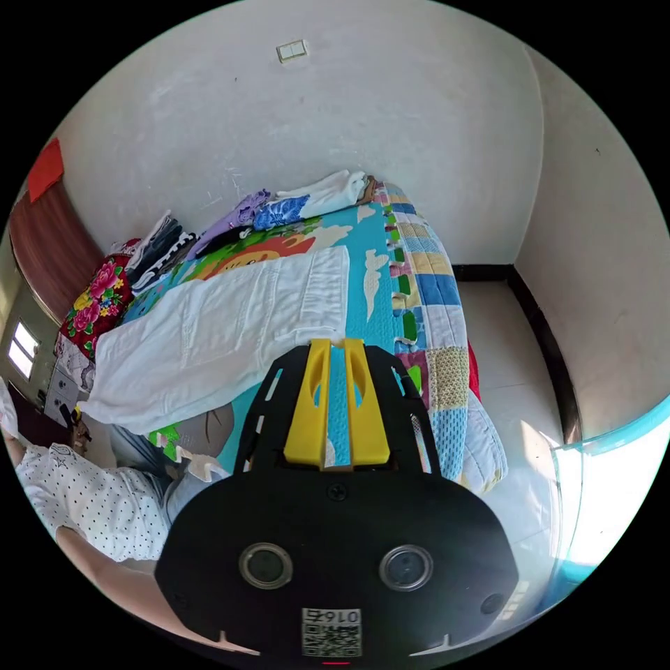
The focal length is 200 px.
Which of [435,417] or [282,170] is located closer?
[435,417]

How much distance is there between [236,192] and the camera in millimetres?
947

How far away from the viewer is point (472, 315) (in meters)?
1.253

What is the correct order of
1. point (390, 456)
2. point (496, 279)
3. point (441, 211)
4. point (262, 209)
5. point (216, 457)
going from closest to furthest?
point (390, 456), point (216, 457), point (262, 209), point (441, 211), point (496, 279)

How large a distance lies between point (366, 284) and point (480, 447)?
36.9cm

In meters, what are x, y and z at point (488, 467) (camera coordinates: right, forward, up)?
(0.248, 0.223, -0.209)

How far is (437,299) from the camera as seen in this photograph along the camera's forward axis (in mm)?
363

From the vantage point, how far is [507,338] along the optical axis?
1085 mm

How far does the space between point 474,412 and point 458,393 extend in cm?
6.2

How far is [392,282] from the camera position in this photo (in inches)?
15.07

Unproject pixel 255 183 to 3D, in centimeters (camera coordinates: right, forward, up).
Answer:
(-50.4, 91.4, 95.1)

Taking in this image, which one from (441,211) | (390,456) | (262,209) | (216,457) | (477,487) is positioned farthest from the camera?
(441,211)

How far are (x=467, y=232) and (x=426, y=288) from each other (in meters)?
1.187

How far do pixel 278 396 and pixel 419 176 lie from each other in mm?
1314

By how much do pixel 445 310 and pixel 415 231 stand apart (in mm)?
346

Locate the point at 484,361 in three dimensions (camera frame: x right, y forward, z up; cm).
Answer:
(95.5, 106.4, -13.9)

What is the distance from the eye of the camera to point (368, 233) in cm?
51.7

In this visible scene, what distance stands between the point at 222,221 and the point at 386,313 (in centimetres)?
92.1

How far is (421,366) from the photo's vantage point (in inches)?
11.22

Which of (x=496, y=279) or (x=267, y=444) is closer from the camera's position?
(x=267, y=444)

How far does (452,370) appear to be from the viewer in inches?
10.54

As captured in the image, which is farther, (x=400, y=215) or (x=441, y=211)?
(x=441, y=211)

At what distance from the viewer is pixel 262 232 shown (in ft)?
2.589
